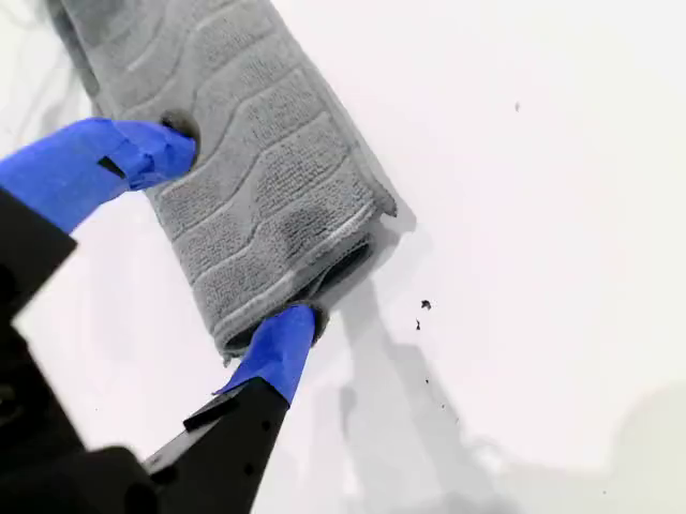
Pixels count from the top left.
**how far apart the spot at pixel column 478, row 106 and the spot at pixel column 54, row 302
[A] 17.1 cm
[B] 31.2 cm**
B

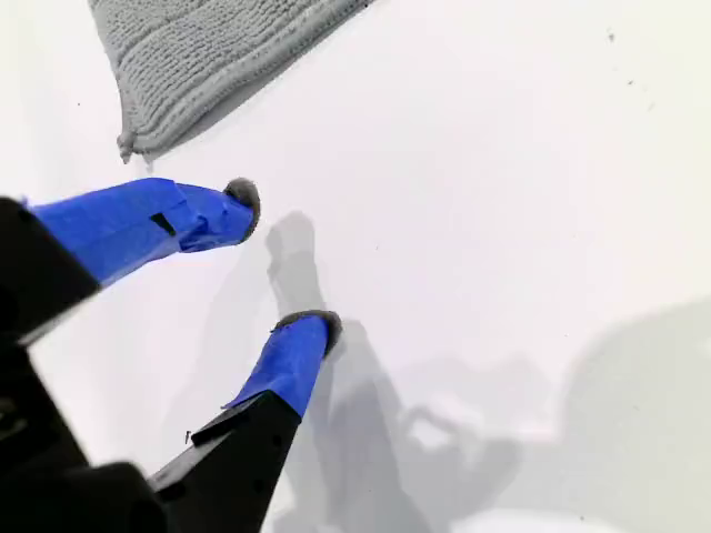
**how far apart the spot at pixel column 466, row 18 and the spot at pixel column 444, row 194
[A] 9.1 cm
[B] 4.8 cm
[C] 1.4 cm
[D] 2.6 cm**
B

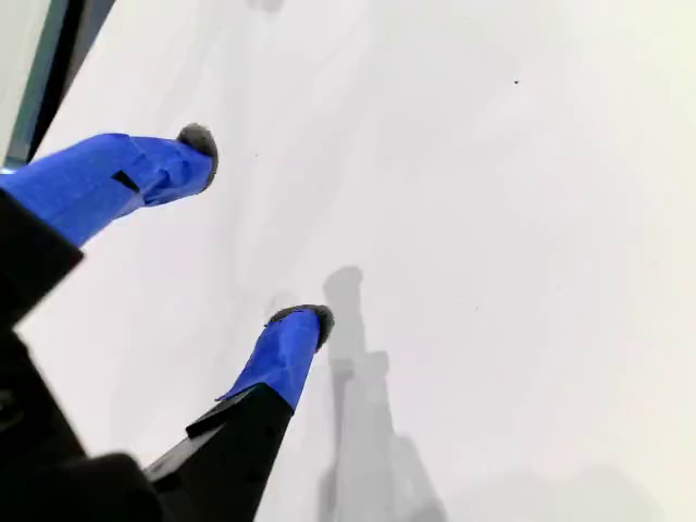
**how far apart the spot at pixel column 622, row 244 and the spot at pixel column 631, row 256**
0.3 cm

